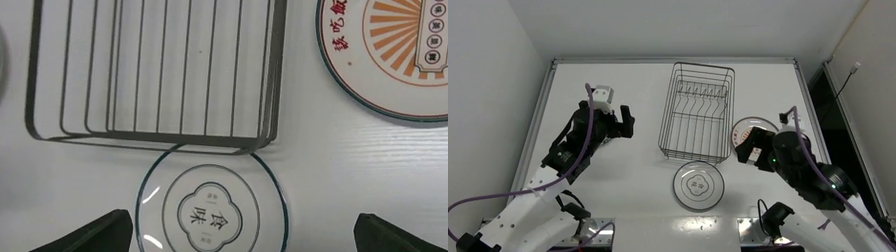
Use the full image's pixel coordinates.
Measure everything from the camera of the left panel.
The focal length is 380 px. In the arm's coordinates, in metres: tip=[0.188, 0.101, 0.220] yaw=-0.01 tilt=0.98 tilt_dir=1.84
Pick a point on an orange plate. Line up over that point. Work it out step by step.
Orange plate: pixel (435, 26)
Spot straight below the gripper: (335, 203)
Offset right in the image ≈ 0.094 m
Offset up in the image ≈ 0.160 m
Image right, in the arm's axes = (cos(yaw), sin(yaw)) = (cos(-0.01), sin(-0.01)) = (1.000, -0.010)
Image up, in the arm's axes = (-sin(yaw), cos(yaw)) = (0.010, 1.000)
Move = offset right × image right + offset up × image up = 0.094 × (1.000, -0.010) + 0.160 × (0.010, 1.000) = (0.096, 0.159) m
New position = tip + move = (0.188, 0.101) + (0.096, 0.159) = (0.284, 0.260) m
Distance to move = √(0.096² + 0.159²) = 0.186 m
Lined up to begin with (within 0.02 m)? 0.186 ≥ 0.02, so no
